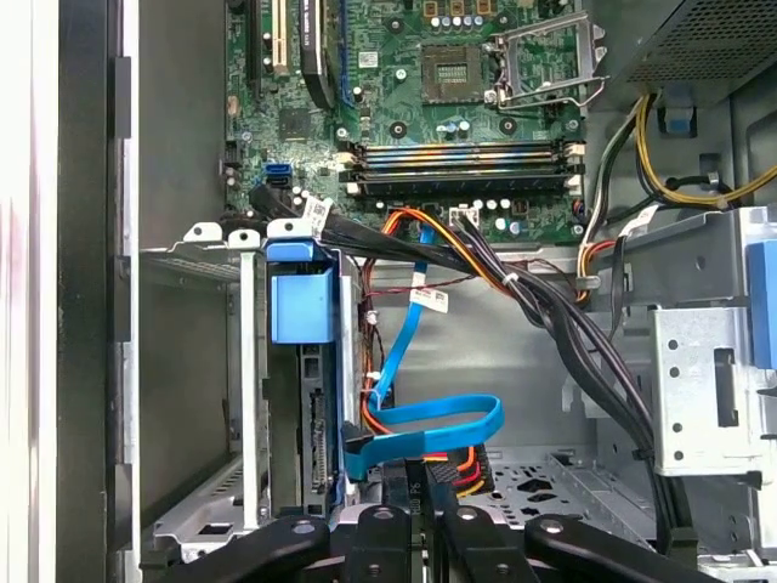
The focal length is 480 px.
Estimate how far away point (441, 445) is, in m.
0.18
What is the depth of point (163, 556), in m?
0.17
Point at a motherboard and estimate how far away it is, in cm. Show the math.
Pixel: (376, 106)
Opposite edges: (225, 116), (581, 122)
Span in pixels = sqrt((581 - 225)^2 + (122 - 116)^2) = 356 px
Actual span ≈ 24.3 cm
Distance from the camera = focal length * actual span / span in pixels = 480 * 24.3 / 356 = 32.8 cm
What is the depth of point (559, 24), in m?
0.31
